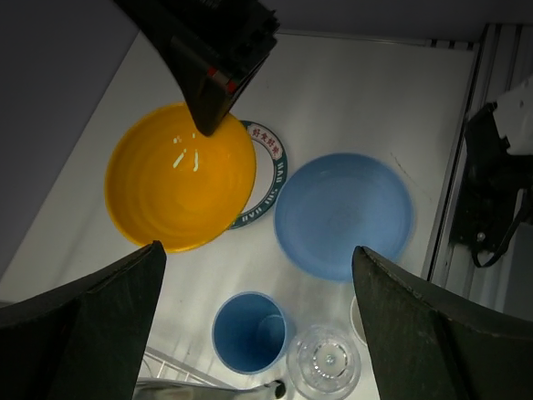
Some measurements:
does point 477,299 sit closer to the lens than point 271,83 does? yes
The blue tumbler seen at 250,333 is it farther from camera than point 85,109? no
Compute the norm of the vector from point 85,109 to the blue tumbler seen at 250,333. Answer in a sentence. A string stretched from point 85,109 to the blue tumbler seen at 250,333 would measure 59.2 centimetres.
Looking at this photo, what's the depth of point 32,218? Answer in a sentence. The camera is separated from point 32,218 by 70.4 centimetres.
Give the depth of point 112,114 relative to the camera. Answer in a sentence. The distance between the camera and point 112,114 comes out to 75.3 centimetres.
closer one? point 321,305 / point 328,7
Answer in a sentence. The nearer to the camera, of point 321,305 and point 328,7, is point 321,305.
